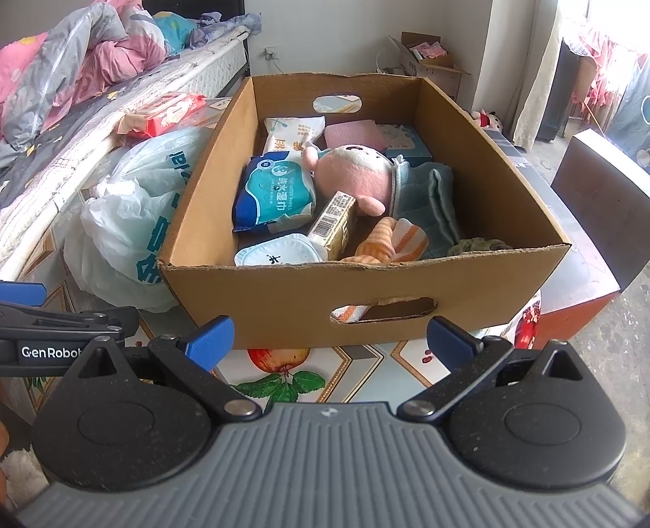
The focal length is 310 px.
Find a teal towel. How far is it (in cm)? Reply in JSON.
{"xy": [430, 207], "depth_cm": 31.9}
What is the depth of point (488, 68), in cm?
127.9
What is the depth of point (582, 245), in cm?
41.7
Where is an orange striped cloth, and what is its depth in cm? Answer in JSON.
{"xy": [389, 243], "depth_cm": 27.3}
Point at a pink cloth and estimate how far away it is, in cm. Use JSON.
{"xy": [353, 135], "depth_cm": 43.5}
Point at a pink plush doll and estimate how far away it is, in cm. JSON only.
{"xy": [358, 178], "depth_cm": 30.6}
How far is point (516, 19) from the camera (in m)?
1.023
